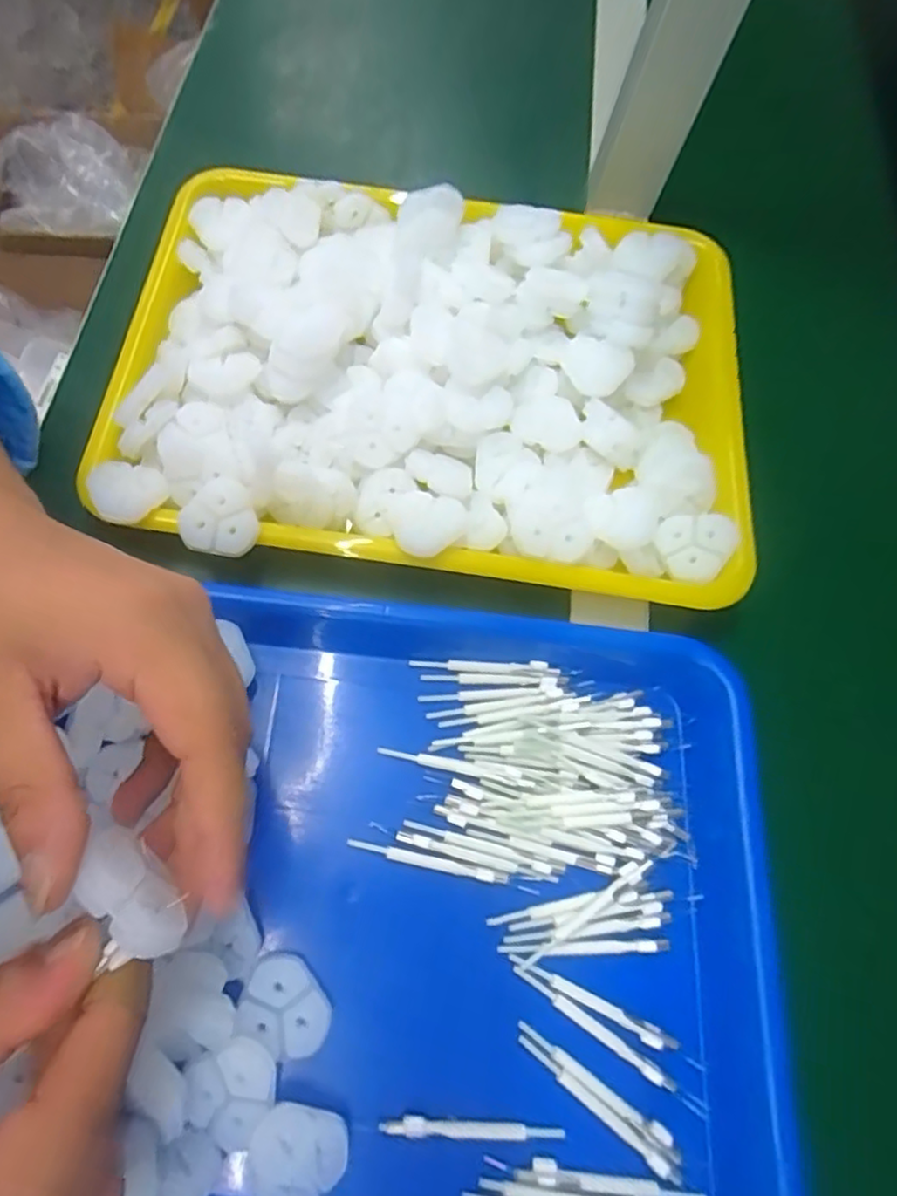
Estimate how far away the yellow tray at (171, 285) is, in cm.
36.8
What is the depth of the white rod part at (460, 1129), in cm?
25.4
